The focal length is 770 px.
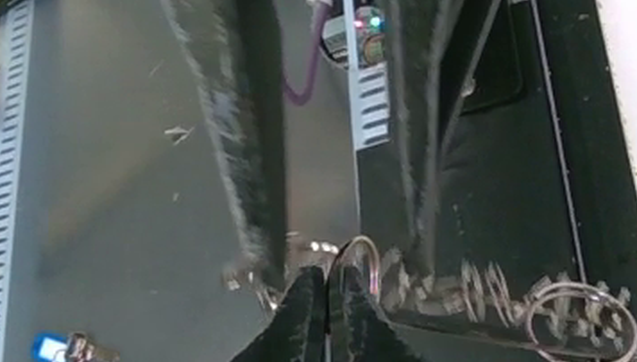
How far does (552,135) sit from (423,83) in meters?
0.323

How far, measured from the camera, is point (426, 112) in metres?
0.140

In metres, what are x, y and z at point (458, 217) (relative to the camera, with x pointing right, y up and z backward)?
(0.083, -0.022, -0.454)

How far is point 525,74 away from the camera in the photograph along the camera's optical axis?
0.459 meters

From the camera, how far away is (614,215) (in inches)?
16.06

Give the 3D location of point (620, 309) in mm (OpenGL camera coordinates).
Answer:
(151, -64, -381)

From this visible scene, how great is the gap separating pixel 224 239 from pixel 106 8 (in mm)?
269

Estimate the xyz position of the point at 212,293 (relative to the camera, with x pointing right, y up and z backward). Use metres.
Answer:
(-0.073, -0.077, -0.533)

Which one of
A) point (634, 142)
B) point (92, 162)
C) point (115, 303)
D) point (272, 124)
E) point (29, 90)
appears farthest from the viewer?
point (29, 90)

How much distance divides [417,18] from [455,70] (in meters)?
0.042

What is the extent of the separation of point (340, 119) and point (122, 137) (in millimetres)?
202

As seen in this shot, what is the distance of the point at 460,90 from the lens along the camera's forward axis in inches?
6.80

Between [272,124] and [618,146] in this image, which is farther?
[618,146]

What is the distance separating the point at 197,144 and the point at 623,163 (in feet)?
1.000

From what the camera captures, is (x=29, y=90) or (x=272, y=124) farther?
(x=29, y=90)

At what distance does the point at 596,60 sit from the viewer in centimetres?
44.0

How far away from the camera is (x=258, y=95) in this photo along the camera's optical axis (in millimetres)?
146

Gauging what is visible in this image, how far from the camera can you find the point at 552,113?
1.456 feet

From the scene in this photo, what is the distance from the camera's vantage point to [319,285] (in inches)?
5.15

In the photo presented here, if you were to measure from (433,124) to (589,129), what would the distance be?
318 mm

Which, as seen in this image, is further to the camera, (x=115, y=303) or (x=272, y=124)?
(x=115, y=303)

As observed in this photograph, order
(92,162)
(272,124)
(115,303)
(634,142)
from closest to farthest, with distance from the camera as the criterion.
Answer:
(272,124) → (634,142) → (115,303) → (92,162)

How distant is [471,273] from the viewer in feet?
1.414
